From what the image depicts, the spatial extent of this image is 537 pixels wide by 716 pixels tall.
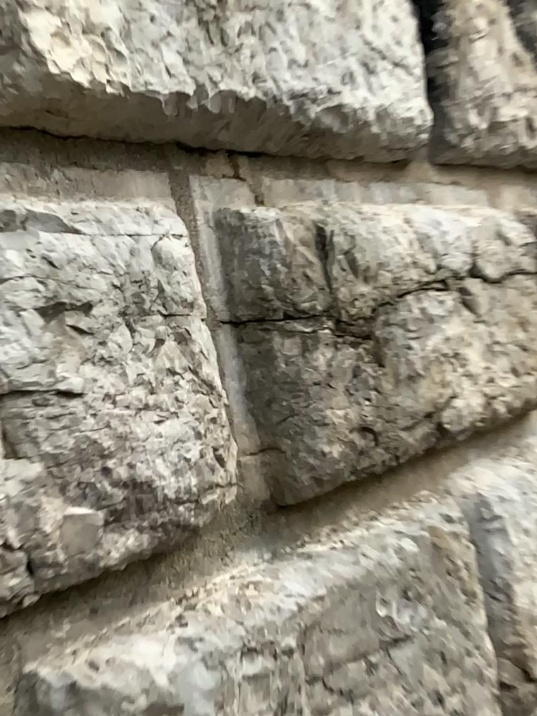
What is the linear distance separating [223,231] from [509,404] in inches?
26.1

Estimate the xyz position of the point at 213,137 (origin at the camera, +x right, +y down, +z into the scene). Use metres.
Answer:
(-0.06, -0.26, 1.18)

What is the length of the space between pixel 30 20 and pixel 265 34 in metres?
0.34

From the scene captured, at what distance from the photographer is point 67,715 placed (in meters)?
0.88

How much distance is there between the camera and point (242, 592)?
1.08 metres

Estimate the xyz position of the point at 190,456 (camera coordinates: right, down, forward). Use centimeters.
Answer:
(-8, 10, 99)

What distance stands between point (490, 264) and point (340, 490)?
48 cm

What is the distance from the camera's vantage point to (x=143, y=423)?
95 cm

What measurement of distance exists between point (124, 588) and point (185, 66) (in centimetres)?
56

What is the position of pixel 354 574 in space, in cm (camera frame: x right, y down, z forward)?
(10, 25, 117)

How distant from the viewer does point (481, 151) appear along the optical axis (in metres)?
1.66

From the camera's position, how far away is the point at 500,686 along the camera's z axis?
1528 millimetres

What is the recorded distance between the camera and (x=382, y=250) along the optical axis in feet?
4.32

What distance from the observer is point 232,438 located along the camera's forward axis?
1.14m

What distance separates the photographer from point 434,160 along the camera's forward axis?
63.6 inches

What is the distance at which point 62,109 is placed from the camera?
1.00m
